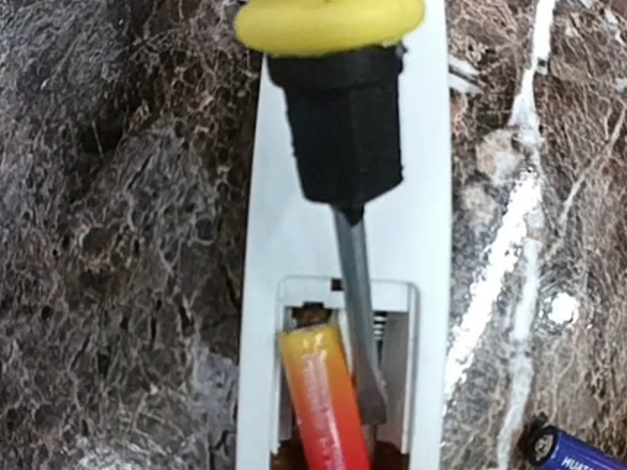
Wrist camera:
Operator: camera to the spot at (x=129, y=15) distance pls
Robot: 11.0 cm
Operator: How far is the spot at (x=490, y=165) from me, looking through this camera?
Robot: 11.0 cm
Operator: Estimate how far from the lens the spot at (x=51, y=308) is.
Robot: 9.7 cm
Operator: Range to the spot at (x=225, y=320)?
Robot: 10.0 cm
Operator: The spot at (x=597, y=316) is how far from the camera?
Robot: 10.6 cm
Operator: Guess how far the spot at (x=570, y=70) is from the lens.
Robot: 11.7 cm
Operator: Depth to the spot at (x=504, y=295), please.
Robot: 10.5 cm
